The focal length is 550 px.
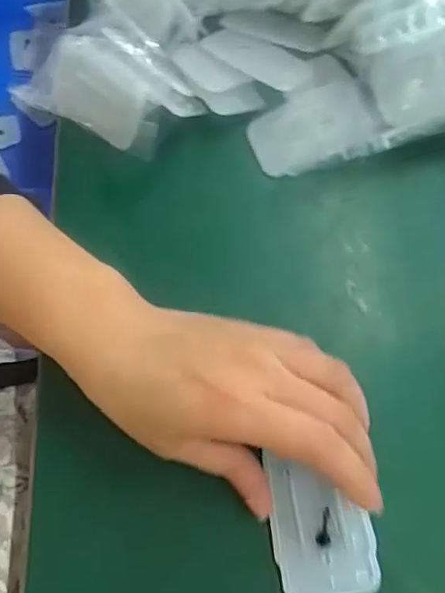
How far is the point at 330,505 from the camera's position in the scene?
269 mm

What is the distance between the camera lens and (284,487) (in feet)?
0.886

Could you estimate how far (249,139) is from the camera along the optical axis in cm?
33.1

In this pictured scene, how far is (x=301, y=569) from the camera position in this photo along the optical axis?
264mm

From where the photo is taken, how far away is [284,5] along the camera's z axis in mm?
319

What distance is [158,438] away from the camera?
24.5cm

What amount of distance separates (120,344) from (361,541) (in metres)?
0.141

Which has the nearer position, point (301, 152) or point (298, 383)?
point (298, 383)

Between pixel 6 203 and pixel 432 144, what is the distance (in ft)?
0.774

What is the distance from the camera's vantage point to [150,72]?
310mm

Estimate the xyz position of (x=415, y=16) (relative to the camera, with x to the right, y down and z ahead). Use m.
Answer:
(0.104, -0.153, 0.291)

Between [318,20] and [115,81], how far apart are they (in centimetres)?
13.0

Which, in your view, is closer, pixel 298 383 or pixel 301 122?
pixel 298 383

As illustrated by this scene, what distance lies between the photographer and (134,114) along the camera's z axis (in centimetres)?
32.0

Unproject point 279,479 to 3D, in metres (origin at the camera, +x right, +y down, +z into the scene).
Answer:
(0.026, 0.085, 0.270)

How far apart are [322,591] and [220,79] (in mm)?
277

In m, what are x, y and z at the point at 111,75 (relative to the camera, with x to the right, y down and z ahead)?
(-0.066, -0.132, 0.308)

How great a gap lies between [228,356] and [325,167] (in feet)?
0.463

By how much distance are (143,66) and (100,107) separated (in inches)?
1.38

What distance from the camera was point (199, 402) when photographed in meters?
0.228
